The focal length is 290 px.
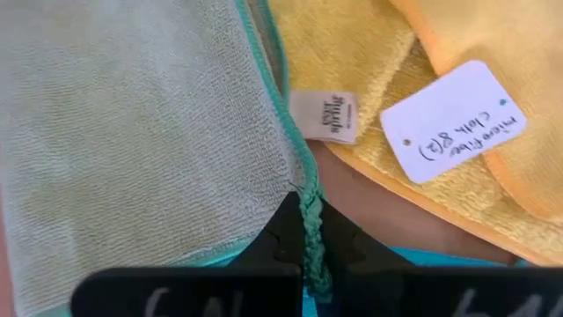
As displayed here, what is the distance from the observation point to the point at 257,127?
0.449 feet

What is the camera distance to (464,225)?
0.376 feet

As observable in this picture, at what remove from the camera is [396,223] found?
12.4cm

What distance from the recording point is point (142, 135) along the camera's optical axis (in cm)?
15.2

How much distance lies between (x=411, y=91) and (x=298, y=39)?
59 millimetres

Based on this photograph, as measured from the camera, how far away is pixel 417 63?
0.417ft

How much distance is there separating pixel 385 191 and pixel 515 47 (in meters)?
0.078

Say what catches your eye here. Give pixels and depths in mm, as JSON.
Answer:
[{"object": "white tag", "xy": [451, 122], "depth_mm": 115}]

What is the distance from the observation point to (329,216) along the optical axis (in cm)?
8.3

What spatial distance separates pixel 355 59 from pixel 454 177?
6.6 cm

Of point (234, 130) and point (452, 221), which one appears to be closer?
point (452, 221)

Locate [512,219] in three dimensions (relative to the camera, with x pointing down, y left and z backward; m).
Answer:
(0.024, -0.092, -0.113)

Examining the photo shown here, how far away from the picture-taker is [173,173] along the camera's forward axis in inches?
5.68

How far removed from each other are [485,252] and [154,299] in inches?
5.12

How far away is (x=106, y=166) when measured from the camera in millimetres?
153

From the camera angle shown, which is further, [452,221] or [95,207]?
[95,207]

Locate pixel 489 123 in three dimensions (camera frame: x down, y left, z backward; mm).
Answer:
(-14, -82, -112)
